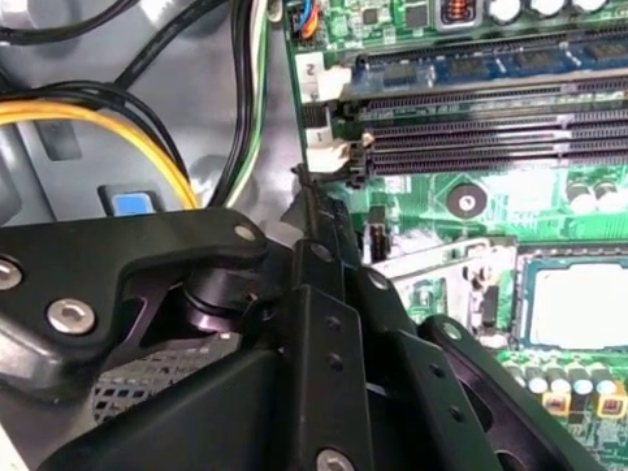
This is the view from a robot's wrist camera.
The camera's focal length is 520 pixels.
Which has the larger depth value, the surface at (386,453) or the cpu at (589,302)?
The cpu at (589,302)
